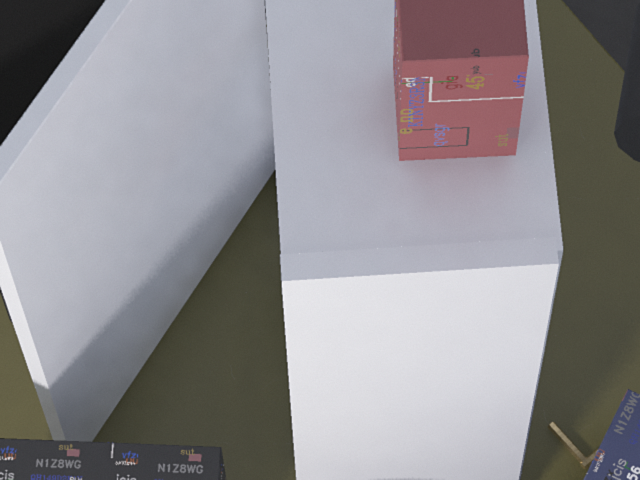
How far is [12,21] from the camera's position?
219.1 centimetres

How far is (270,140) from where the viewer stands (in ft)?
6.570

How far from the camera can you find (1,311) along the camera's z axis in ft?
6.615

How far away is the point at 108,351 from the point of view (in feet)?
6.190

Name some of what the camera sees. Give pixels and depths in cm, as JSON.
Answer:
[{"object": "box", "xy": [459, 77], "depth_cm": 141.0}]

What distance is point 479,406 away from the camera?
170.1 centimetres

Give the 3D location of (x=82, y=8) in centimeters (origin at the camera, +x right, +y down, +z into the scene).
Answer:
(-21.0, -20.5, 225.2)

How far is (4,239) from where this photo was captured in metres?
1.561

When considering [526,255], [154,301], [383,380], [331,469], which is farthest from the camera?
[154,301]

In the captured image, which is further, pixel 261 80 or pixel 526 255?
pixel 261 80

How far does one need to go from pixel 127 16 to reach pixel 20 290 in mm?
200

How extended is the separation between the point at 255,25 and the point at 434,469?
0.341 metres

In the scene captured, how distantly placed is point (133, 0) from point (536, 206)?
0.915 feet

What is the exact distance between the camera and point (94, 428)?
77.05 inches

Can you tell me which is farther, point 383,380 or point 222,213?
point 222,213

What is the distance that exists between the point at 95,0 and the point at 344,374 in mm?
727

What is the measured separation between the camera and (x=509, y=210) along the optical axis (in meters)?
1.494

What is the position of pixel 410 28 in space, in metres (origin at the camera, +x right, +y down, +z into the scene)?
(0.050, -0.116, 1.398)
